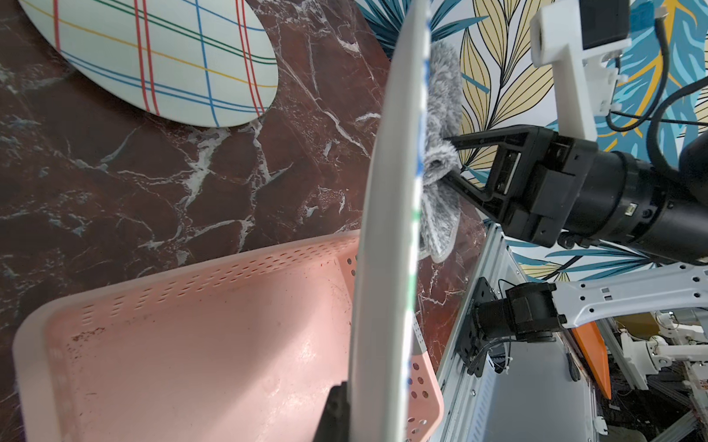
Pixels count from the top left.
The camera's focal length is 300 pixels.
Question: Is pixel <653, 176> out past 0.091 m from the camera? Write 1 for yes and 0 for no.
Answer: 1

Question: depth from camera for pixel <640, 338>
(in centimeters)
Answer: approx. 114.2 cm

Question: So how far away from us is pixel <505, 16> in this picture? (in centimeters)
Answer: approx. 60.4 cm

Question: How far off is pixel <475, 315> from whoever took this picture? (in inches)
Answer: approx. 21.9 in

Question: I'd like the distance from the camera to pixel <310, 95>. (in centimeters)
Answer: approx. 48.0 cm

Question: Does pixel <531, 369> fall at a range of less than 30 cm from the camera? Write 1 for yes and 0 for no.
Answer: 0

